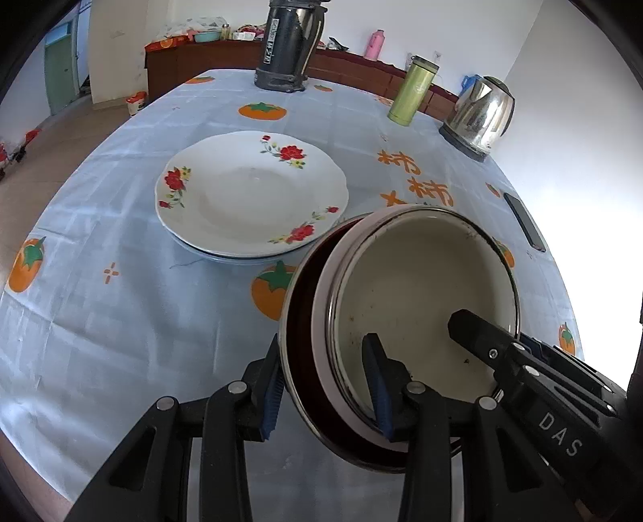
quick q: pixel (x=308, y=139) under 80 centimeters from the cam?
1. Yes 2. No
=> 1
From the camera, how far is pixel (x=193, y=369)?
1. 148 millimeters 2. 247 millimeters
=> 1
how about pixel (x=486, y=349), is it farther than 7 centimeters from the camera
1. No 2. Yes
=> 2
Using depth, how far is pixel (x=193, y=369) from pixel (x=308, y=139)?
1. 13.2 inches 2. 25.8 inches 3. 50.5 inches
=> 1
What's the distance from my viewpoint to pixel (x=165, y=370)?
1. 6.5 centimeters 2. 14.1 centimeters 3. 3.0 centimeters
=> 2
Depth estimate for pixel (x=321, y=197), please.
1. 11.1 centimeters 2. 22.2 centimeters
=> 2
